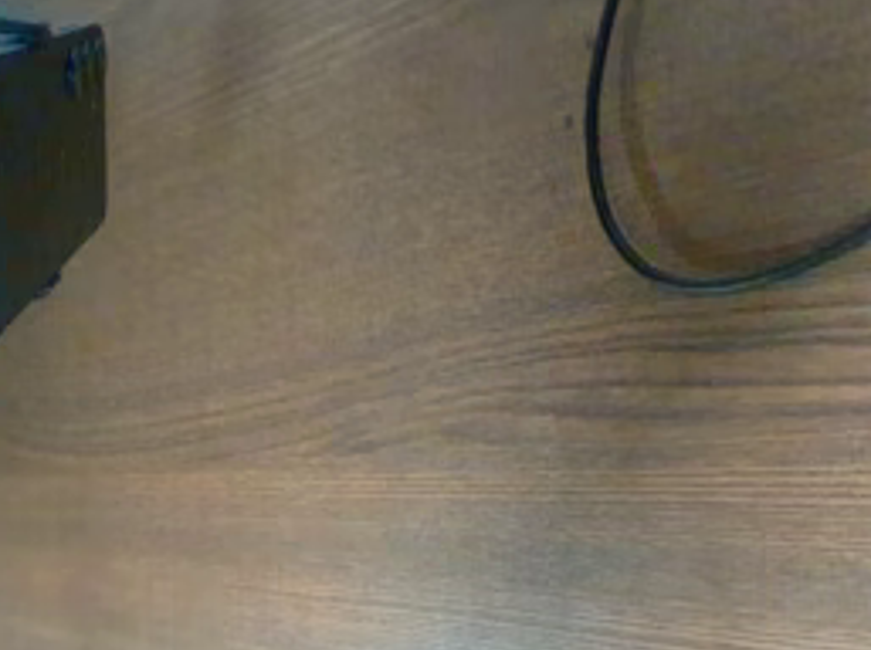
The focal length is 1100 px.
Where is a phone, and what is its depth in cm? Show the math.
Pixel: (15, 113)
Edge pixels: (15, 49), (15, 316)
Span in pixels = 316 - 49 = 267 px
Actual span ≈ 7.3 cm
Distance = focal length × actual span / span in pixels = 1100 × 7.3 / 267 = 30.1 cm
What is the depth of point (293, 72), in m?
0.519
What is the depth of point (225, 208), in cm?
55.5
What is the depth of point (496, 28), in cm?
42.2
